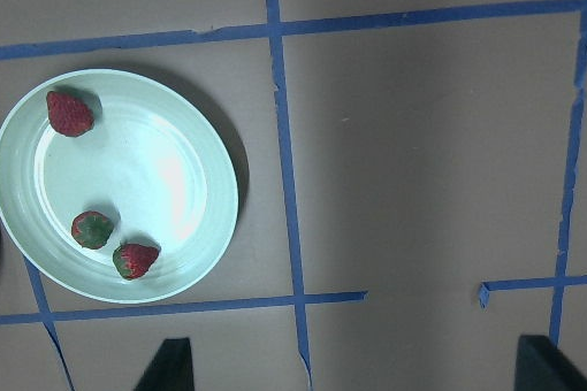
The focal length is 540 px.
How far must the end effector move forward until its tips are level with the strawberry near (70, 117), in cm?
About 26.1cm.
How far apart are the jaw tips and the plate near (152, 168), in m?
About 0.333m.
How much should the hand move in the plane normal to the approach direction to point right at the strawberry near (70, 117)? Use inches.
Left by 7.9in, then up by 2.5in.
